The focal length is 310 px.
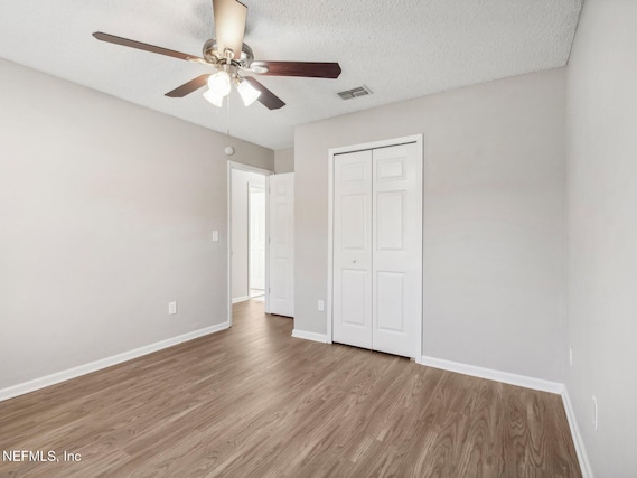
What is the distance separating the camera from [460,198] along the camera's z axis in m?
2.87

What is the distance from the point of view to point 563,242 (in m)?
2.43

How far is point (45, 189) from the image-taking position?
2.59m

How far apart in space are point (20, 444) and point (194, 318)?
1.97 metres

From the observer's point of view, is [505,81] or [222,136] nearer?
[505,81]

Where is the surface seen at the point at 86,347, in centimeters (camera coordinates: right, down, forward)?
(-212, 99, 285)

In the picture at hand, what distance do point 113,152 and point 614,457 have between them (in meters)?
4.00

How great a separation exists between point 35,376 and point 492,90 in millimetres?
4513

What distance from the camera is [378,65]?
2.48 m

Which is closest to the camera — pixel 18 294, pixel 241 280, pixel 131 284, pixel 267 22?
pixel 267 22

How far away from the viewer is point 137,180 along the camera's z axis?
324cm

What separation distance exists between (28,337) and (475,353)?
375 cm

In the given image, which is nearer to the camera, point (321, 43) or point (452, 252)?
point (321, 43)

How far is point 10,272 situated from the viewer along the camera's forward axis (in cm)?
241

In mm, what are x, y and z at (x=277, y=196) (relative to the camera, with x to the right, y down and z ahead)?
(-638, -653, 4819)

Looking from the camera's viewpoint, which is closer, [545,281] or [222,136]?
[545,281]

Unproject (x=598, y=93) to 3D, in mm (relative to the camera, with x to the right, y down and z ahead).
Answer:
(1331, -692, 1506)

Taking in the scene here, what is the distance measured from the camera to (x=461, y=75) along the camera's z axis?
264cm

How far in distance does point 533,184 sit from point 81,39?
353cm

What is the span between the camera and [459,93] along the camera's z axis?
2873 millimetres

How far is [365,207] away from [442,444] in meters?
2.20

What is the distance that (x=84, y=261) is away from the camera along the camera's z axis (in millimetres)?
2840

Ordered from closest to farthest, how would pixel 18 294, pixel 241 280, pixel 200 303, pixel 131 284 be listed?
1. pixel 18 294
2. pixel 131 284
3. pixel 200 303
4. pixel 241 280
